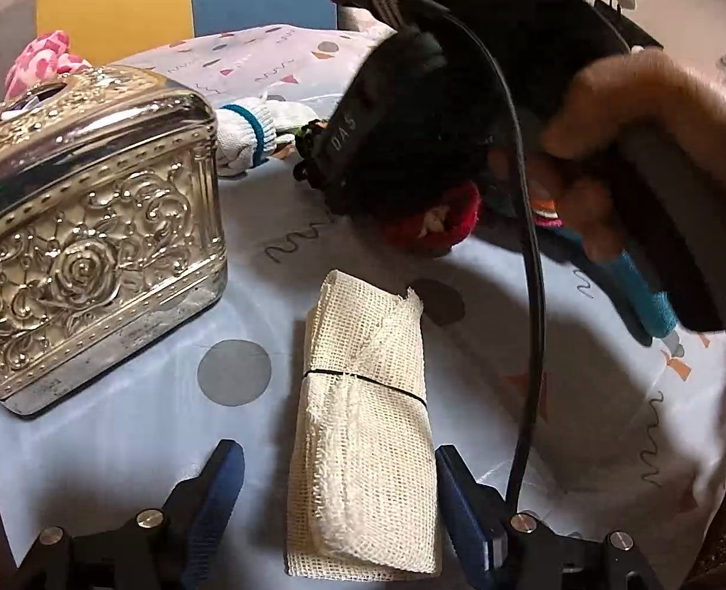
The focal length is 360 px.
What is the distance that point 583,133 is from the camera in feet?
0.30

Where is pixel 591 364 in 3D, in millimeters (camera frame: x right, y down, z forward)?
(124, 32, 163)

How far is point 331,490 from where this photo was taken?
82 mm

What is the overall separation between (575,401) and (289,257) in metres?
0.16

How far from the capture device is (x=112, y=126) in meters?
0.08

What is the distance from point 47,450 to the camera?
92mm

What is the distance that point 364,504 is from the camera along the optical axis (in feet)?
0.27

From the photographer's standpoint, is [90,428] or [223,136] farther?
[223,136]

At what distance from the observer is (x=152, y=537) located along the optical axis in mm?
57

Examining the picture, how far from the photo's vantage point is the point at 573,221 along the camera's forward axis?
0.370 ft

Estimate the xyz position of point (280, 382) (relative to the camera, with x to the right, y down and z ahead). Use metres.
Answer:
(-0.032, 0.033, 0.133)

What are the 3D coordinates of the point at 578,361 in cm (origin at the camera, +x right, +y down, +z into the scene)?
(11.5, 3.0, 16.3)

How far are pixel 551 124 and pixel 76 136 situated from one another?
143 millimetres

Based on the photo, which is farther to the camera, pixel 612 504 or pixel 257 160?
pixel 257 160

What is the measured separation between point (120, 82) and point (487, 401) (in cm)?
18.9

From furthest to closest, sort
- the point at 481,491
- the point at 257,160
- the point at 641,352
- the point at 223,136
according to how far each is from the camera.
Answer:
the point at 257,160
the point at 223,136
the point at 641,352
the point at 481,491

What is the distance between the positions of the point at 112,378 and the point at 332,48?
530mm

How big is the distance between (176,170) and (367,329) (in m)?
0.09

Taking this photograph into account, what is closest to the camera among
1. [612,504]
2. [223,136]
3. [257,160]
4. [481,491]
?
[481,491]

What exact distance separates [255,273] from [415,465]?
0.12 m

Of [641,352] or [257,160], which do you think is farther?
[257,160]

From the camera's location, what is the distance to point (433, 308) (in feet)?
0.57

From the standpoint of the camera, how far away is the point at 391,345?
4.96 inches
